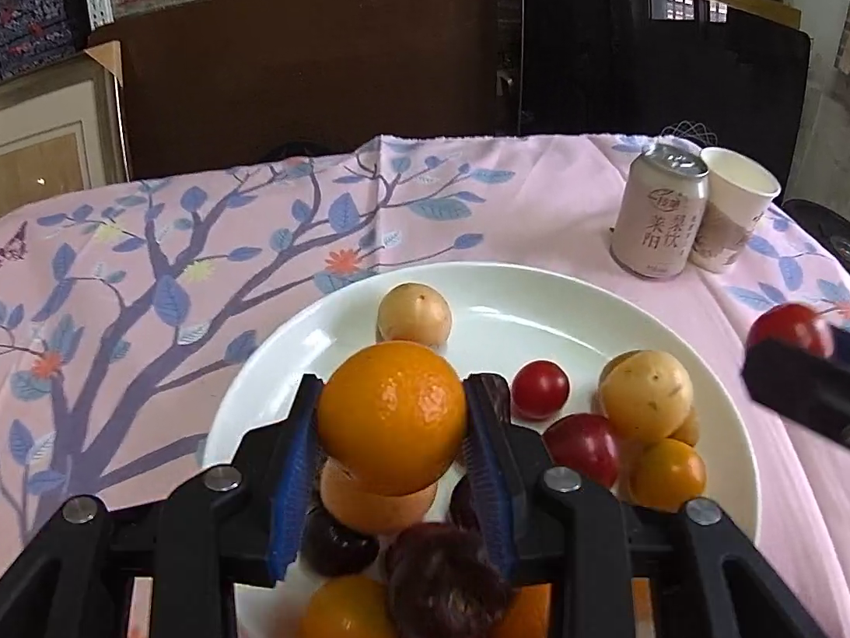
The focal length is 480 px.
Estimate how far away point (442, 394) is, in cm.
10.4
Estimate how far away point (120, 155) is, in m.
0.89
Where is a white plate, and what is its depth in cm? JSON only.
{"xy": [515, 315], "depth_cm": 28.2}
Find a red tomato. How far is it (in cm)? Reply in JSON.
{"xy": [542, 385], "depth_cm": 22.1}
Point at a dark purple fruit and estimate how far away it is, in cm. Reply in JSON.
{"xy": [446, 596], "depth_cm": 11.9}
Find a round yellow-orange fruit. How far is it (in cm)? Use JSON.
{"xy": [390, 413], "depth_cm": 9.7}
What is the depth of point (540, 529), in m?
0.07
